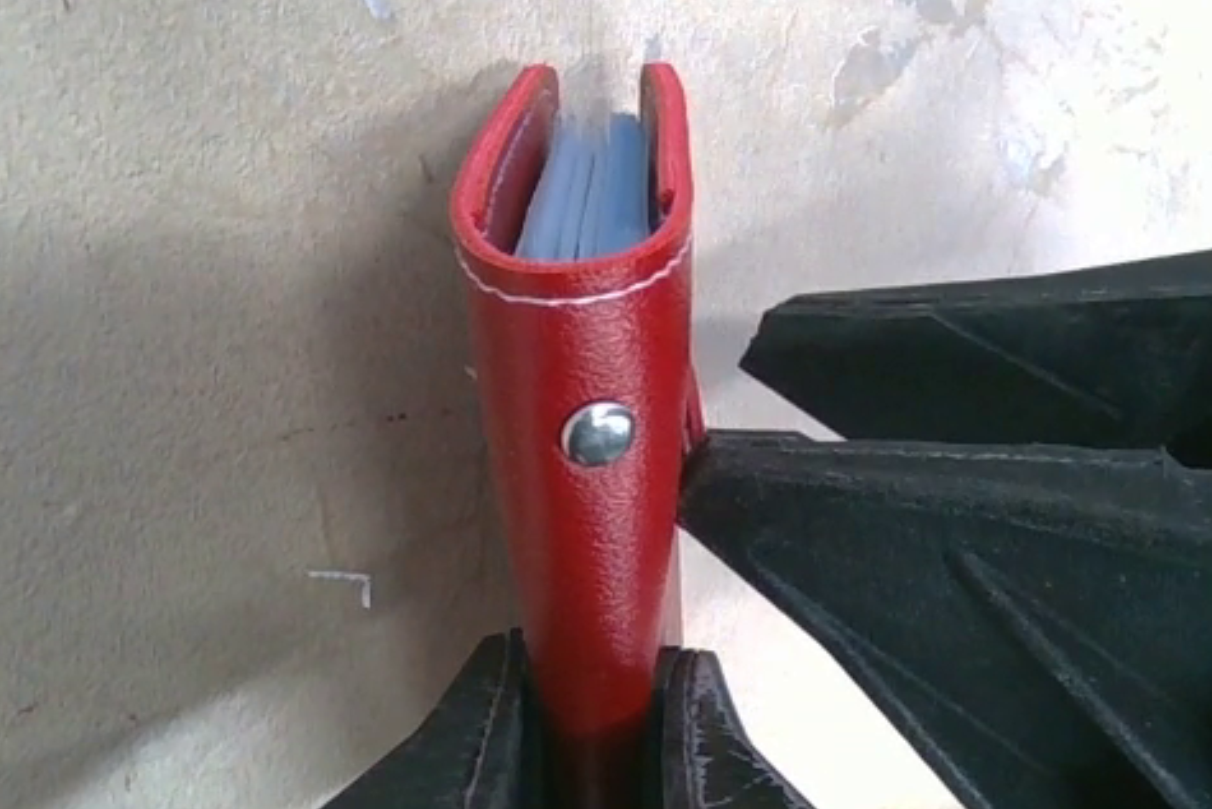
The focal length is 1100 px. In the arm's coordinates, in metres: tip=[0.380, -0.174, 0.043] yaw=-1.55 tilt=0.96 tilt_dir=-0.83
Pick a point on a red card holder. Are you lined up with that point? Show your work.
Red card holder: pixel (580, 322)
Spot straight below the gripper: (455, 603)
Gap right in the image ≈ -0.032 m (as if seen from straight overhead; perspective puts the point's pixel right of the landing spot)
Gap up in the image ≈ 0.052 m
Image right, in the arm's axes = (cos(yaw), sin(yaw)) = (cos(-1.55), sin(-1.55)) = (0.021, -1.000)
Image up, in the arm's axes = (-sin(yaw), cos(yaw)) = (1.000, 0.021)
Move = gap right · image right + gap up · image up = -0.032 · (0.021, -1.000) + 0.052 · (1.000, 0.021) = (0.051, 0.033) m
Target = tip + move = (0.380, -0.174) + (0.051, 0.033) = (0.431, -0.141) m
Length of the move = √(0.051² + 0.033²) = 0.061 m
Lined up (within 0.02 m)? 0.061 ≥ 0.02, so no
